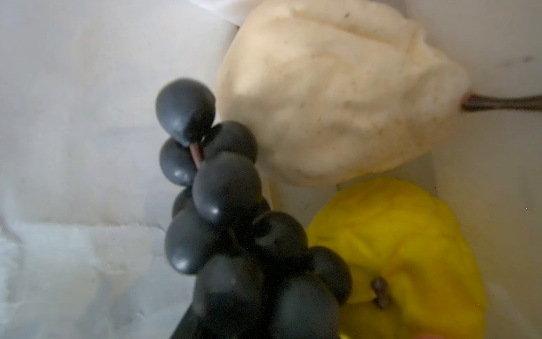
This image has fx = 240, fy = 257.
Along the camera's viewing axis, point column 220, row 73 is 8.7 cm out.
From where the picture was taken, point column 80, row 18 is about 7.4 cm away.
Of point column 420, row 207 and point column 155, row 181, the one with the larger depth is point column 155, row 181.
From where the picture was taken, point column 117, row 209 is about 10.0 cm away.
